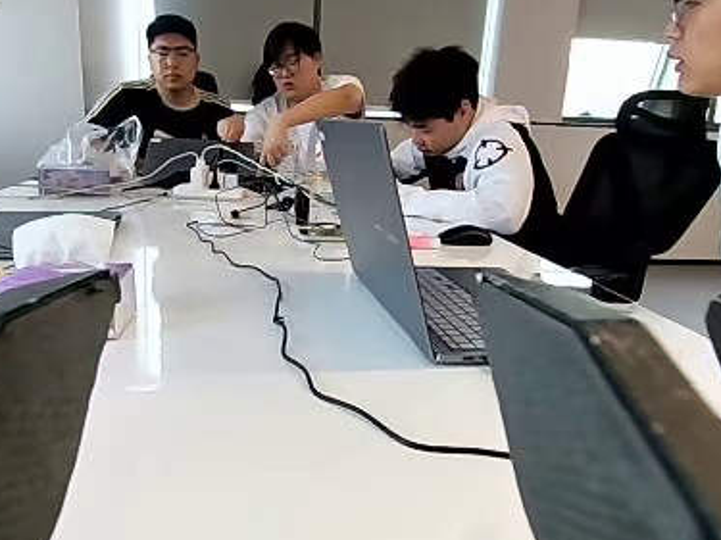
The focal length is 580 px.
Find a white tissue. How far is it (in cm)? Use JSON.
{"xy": [60, 239], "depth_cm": 62.0}
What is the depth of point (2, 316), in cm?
7.0
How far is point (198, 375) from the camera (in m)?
0.53
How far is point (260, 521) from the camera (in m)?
0.35
